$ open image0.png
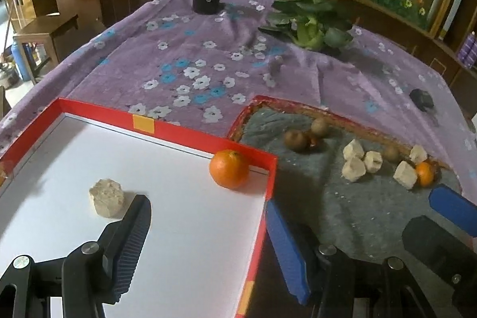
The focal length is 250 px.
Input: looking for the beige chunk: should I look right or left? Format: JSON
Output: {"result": "left"}
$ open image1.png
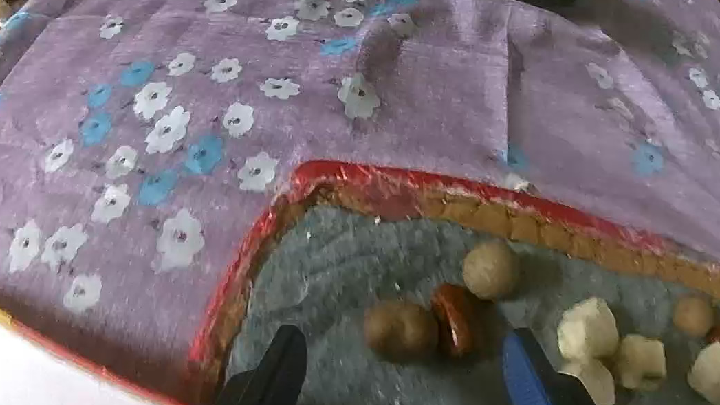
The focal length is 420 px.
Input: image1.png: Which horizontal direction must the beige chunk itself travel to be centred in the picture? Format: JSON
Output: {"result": "left"}
